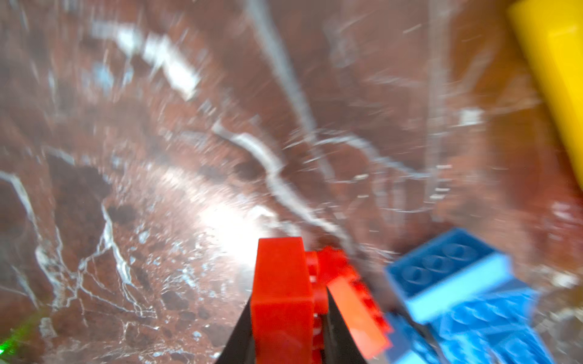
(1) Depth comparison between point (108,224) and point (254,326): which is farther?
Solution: point (108,224)
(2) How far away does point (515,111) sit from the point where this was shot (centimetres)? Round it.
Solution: 13 cm
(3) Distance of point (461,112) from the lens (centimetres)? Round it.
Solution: 13 cm
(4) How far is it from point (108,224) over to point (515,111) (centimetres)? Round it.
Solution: 27 cm
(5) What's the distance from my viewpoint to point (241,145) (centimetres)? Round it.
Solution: 13 cm
